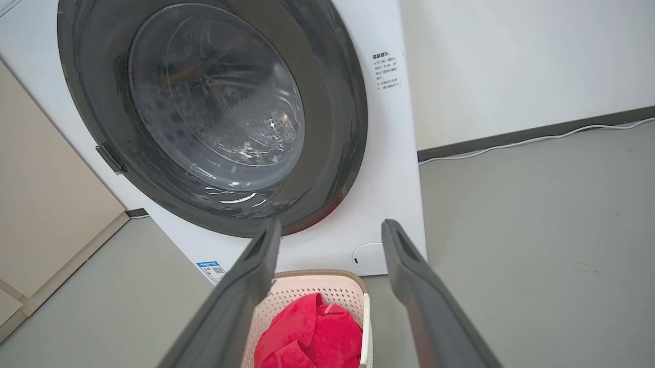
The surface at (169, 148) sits 46.5 cm from the camera.
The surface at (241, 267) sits 7.7 cm from the camera.
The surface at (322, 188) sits 41.3 cm from the camera.
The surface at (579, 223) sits 55.7 cm from the camera.
